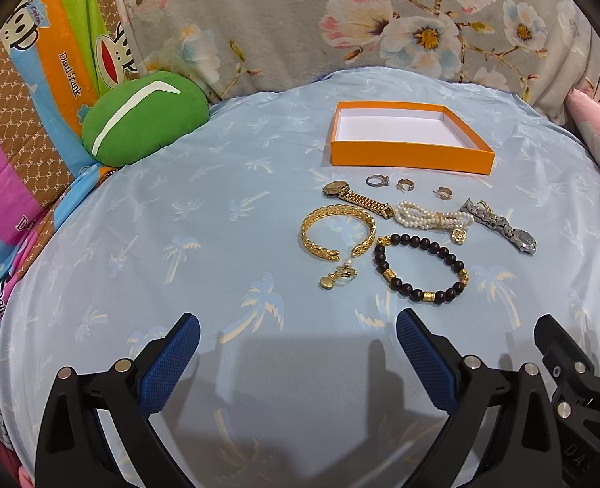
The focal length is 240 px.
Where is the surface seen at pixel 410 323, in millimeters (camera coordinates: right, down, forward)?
(49, 35, 97)

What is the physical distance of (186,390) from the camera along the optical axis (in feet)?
0.386

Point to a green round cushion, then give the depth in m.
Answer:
(145, 118), 0.442 m

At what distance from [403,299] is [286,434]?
0.106 m

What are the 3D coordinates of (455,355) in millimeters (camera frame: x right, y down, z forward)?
(57, 41, 69)

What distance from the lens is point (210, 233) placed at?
219 millimetres

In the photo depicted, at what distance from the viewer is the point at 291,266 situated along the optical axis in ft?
0.583

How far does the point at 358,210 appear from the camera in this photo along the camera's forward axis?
20.0cm

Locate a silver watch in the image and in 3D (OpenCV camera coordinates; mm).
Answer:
(502, 227), at (178, -14, 159)

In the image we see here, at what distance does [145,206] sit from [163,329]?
8.21 inches

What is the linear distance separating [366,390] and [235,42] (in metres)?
0.692

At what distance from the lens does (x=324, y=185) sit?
24.8 cm

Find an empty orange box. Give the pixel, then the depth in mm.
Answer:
(411, 157), 242 mm

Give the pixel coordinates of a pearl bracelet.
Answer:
(430, 218)

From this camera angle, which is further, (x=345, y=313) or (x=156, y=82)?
(x=156, y=82)

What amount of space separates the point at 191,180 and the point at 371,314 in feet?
0.953

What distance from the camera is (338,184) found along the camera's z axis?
8.97 inches

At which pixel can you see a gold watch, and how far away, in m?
[355,195], 0.222 m

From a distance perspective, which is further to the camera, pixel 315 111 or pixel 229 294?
pixel 315 111

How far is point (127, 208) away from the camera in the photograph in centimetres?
29.3

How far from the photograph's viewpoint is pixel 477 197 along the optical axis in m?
0.201

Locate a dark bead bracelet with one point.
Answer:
[422,269]

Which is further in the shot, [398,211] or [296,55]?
[296,55]
